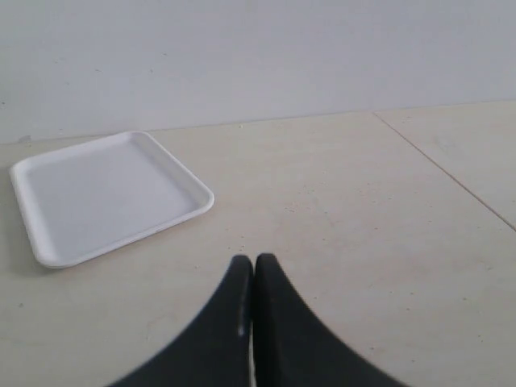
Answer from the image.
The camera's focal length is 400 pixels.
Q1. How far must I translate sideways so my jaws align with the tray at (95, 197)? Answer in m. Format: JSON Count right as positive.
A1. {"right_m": -0.20}

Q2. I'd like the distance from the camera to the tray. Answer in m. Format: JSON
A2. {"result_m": 0.50}

